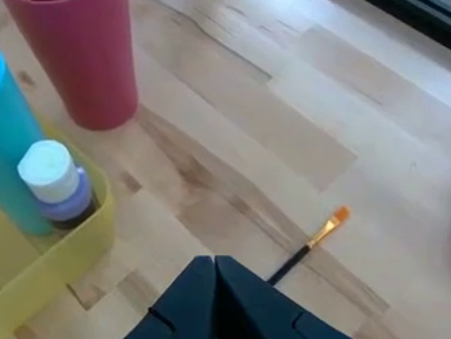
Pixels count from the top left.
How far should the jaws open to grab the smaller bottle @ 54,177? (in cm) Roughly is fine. I'd put it at 3 cm.
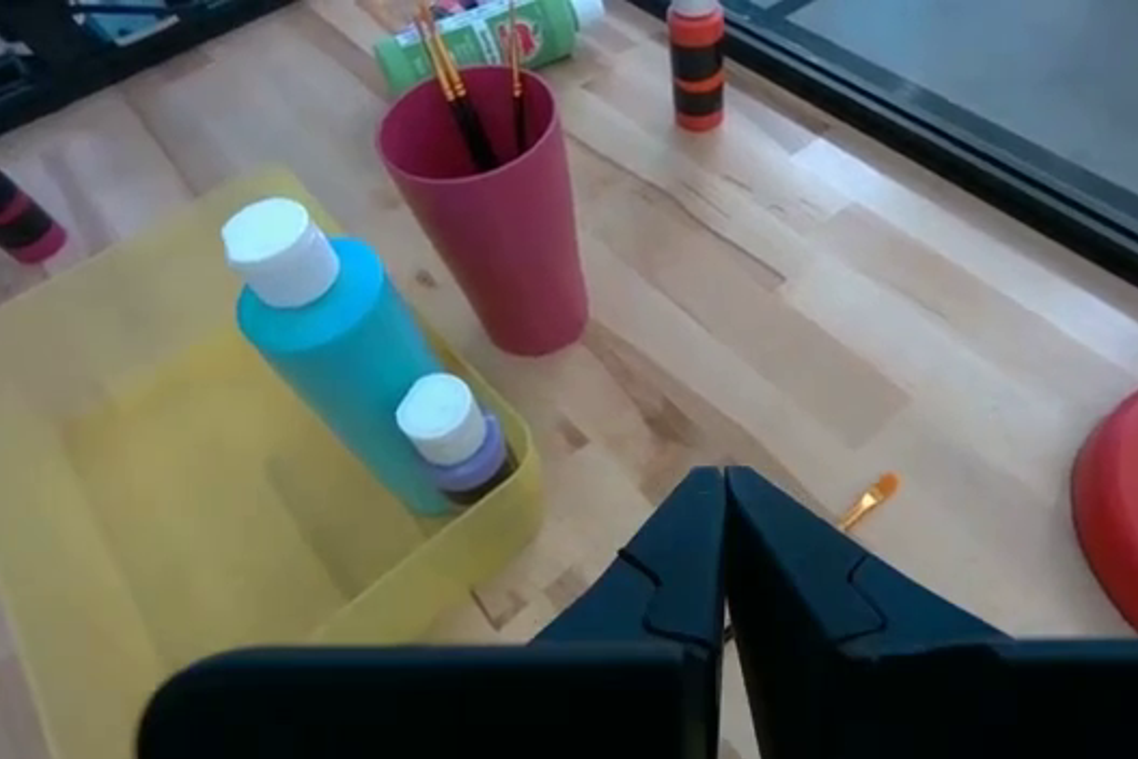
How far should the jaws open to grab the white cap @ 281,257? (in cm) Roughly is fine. I'd put it at 3 cm.
